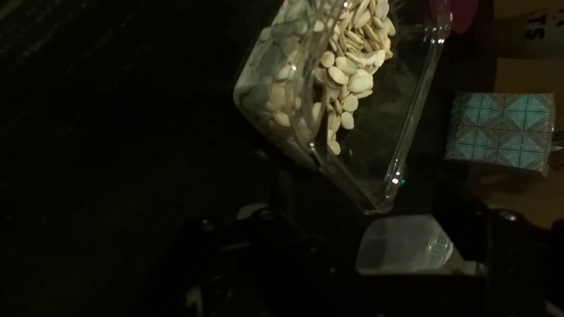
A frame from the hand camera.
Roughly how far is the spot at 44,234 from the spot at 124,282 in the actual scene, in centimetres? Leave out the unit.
4.6
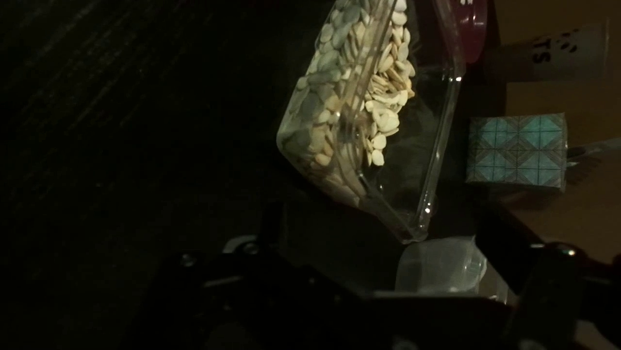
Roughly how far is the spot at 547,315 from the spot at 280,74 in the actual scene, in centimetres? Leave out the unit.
19.8
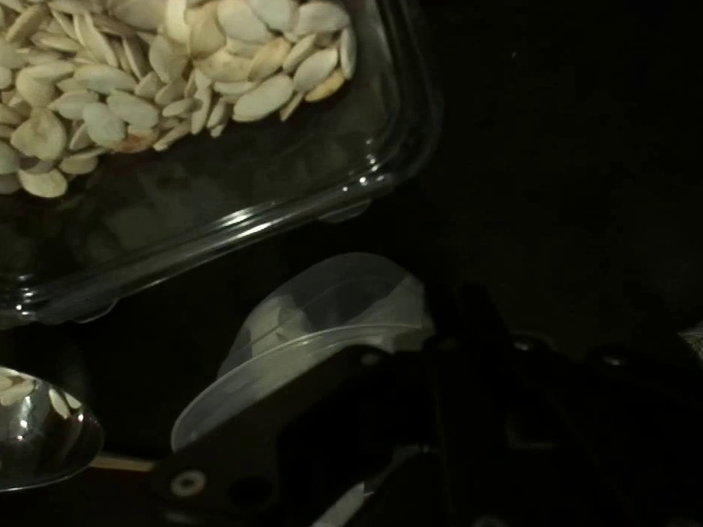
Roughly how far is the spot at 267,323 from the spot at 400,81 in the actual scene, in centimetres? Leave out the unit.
15.7
